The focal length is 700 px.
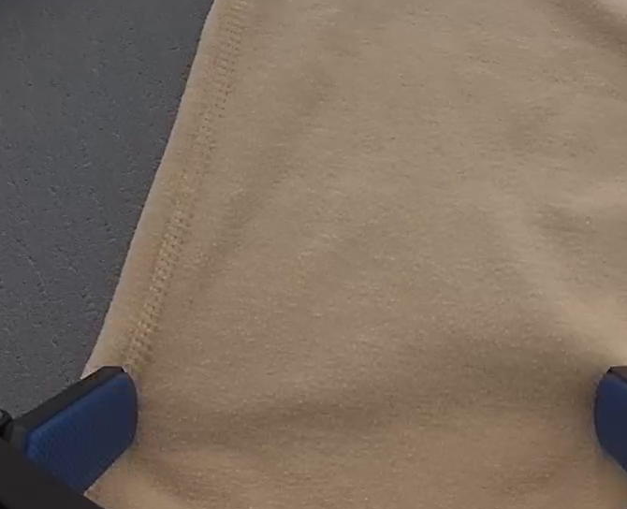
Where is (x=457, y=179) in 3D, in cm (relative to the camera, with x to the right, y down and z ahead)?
(3.6, -1.9, 17.1)

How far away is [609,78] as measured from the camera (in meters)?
0.176

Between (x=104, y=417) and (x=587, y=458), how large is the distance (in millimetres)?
104

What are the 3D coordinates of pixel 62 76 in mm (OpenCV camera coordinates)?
(-76, -52, 195)

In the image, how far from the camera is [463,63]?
0.181 meters

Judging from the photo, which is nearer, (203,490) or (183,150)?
(203,490)

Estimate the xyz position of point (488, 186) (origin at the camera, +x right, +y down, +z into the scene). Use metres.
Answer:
(0.044, -0.017, 0.170)

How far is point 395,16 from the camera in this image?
7.43 inches

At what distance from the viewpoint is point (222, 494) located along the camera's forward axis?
0.505 feet

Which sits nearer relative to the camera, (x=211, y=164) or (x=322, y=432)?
(x=322, y=432)

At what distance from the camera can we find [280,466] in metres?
0.155

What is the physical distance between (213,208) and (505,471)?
0.313 feet

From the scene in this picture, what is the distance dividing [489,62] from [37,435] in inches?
5.73

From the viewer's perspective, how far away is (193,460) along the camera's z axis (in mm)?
157

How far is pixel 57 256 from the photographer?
0.177m

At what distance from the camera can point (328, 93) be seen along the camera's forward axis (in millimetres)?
184

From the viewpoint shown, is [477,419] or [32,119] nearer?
[477,419]

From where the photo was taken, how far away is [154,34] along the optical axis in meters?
0.197

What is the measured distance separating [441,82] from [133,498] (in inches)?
5.17

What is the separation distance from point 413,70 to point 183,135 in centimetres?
6.4

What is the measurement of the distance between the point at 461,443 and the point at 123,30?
15.0 centimetres
